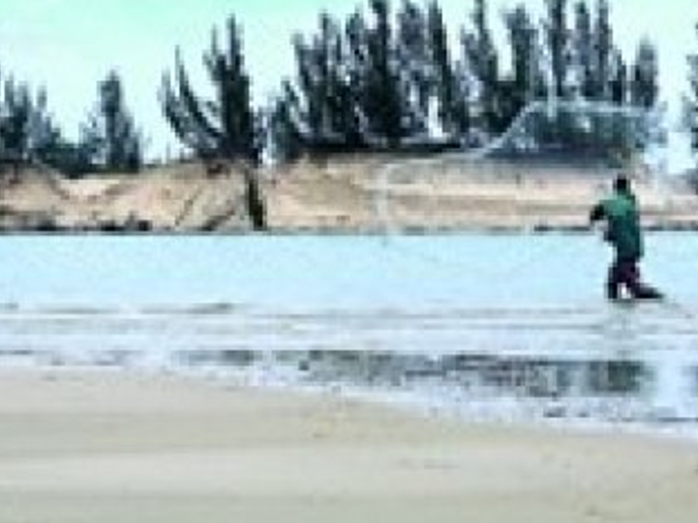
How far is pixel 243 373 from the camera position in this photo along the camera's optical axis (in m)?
20.2

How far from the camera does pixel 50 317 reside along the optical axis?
108 ft

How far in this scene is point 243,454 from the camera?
12.1 metres

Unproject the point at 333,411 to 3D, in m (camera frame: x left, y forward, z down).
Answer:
(0.12, 15.06, 1.10)

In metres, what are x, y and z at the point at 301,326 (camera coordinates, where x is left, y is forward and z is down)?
(0.69, 30.06, 0.95)

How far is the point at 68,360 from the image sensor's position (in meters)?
22.3

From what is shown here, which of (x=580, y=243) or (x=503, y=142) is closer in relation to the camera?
(x=503, y=142)

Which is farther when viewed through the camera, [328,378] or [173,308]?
[173,308]

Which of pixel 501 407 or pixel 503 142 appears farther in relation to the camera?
pixel 503 142

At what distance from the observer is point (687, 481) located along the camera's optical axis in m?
10.4

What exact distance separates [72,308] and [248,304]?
11.0 ft

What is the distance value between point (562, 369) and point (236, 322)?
38.7 ft

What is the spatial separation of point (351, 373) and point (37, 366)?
3.25m

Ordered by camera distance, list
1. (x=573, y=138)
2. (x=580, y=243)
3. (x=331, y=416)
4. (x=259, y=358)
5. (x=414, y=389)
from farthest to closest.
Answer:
(x=580, y=243) > (x=573, y=138) > (x=259, y=358) > (x=414, y=389) > (x=331, y=416)

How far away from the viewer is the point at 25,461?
1165 cm

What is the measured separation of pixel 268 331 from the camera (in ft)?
95.7

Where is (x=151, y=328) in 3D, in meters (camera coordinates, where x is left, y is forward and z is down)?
(2.85, 29.90, 0.98)

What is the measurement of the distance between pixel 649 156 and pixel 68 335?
23.3 m

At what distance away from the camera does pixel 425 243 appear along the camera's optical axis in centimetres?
7886

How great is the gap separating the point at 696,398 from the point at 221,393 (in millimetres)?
3860

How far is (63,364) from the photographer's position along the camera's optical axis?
2138 cm

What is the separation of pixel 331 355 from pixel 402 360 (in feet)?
4.59

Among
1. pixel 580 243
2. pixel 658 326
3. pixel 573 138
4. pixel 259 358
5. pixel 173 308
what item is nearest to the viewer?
pixel 259 358
